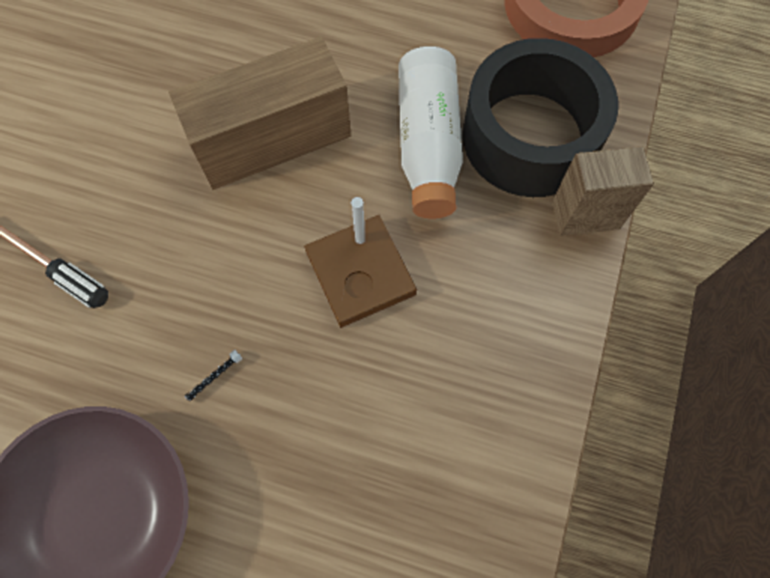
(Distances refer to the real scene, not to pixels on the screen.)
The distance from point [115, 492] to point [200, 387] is 8.1 cm.
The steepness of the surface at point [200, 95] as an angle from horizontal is 0 deg.
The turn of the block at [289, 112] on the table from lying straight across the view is 24 deg.
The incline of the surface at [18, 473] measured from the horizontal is 48 deg.
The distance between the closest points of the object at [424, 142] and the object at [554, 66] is 0.4 cm.
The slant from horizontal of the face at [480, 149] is 90 deg.
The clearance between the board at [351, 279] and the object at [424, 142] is 2.2 cm.
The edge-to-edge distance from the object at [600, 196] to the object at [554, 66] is 0.5 cm.
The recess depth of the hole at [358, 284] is 0.3 cm.
